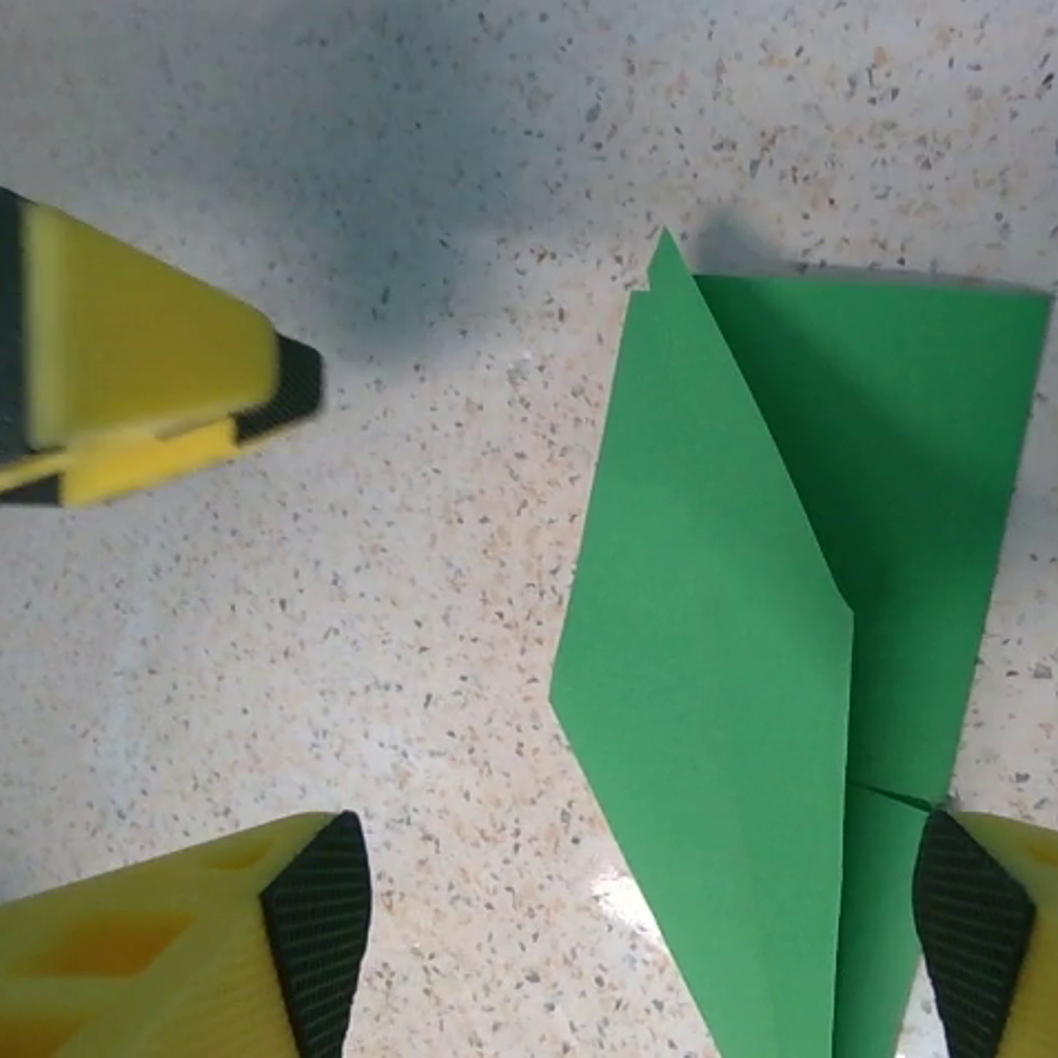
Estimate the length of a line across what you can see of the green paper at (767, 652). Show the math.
True span ~ 16.0 cm
Opposite edges: (697, 1001), (843, 283)
Span in pixels = sqrt((843 - 697)**2 + (1001 - 283)**2) = 733 px
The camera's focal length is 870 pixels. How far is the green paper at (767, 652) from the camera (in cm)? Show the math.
Distance = focal length * true span / span in pixels = 870 * 16.0 / 733 = 19.0 cm
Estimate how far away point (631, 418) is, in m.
0.214
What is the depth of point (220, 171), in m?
0.329
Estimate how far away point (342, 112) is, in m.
0.290
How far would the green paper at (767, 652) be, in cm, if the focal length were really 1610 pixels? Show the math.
Distance = focal length * true span / span in pixels = 1610 * 16.0 / 733 = 35.1 cm
